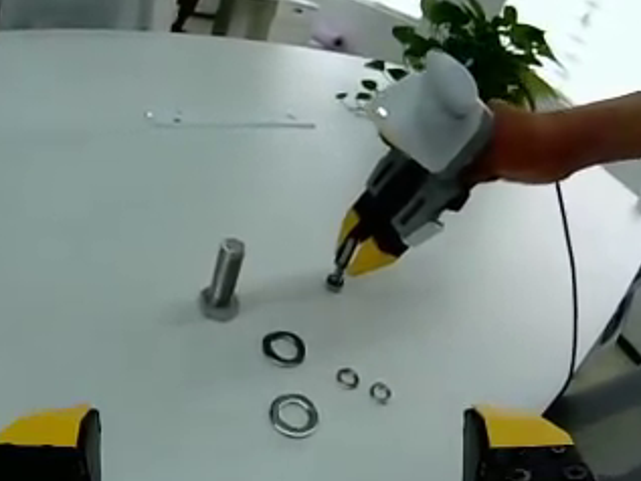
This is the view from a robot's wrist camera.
Subtracting the depth of the point at (124, 457) from that of the point at (96, 184) gives 19.5 cm.
Subtracting the depth of the point at (33, 205) from that of the point at (617, 294) gives 31.4 cm.
Subtracting the depth of the point at (617, 393) from that of the point at (191, 144) gives 19.4 cm.
The camera is separated from the point at (522, 7) by 233.5 cm.
Going straight from the point at (96, 184) to the point at (617, 294) covers 86.3 cm.
A straight line from the point at (124, 457) to the point at (617, 393) would be 46.4 cm long.
